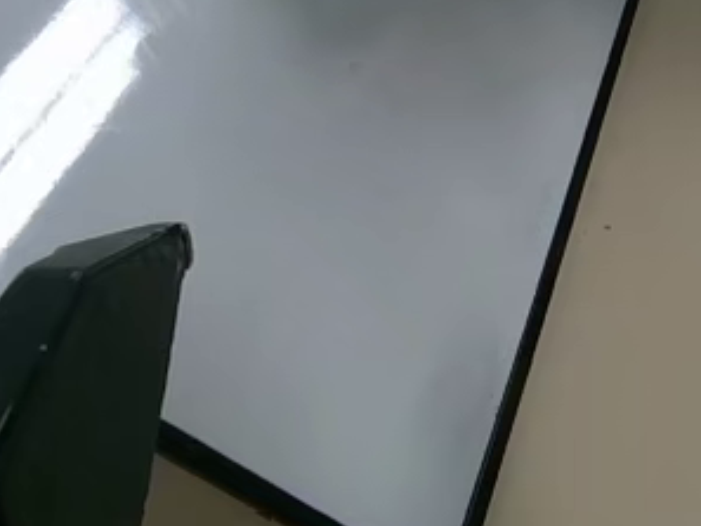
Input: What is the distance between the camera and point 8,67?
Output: Roughly 0.183m from the viewpoint.
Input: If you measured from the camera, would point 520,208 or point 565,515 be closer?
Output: Point 565,515 is closest.
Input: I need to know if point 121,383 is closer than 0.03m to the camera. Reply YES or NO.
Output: NO
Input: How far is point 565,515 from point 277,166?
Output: I'd say 0.100m.
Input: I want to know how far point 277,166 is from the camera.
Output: Around 0.209m.
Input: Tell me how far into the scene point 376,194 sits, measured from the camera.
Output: Close to 0.220m.
